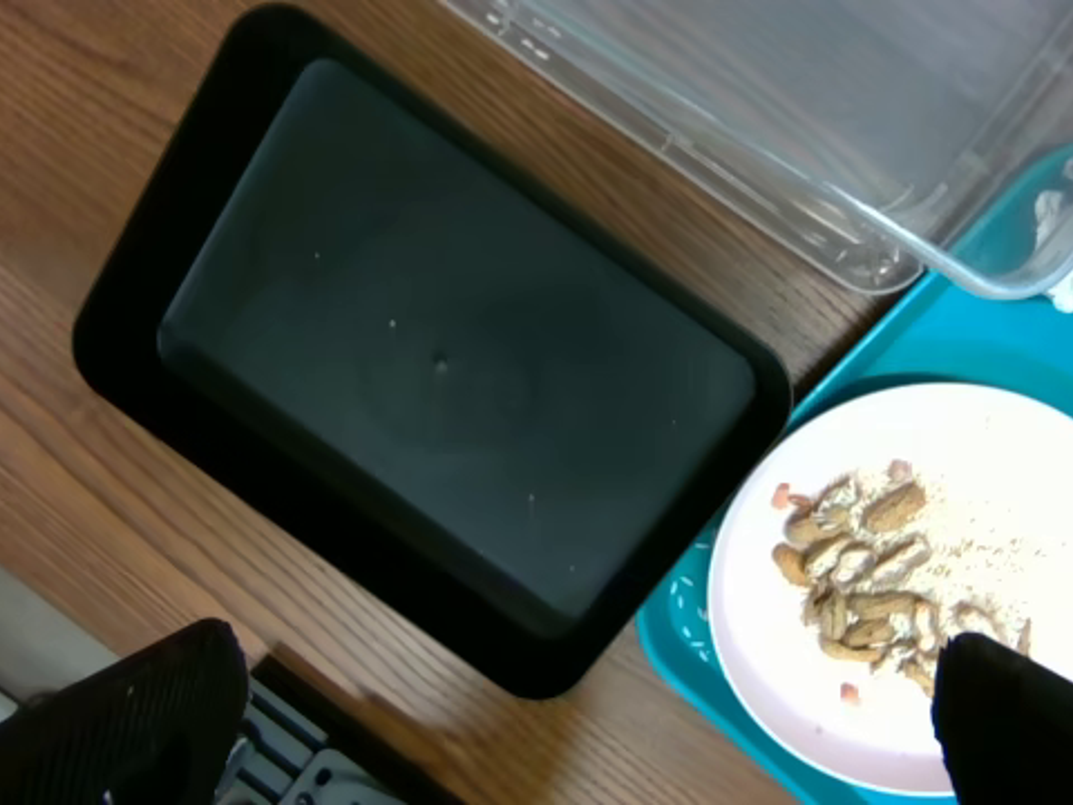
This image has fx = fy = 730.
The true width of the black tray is 27.3 cm.
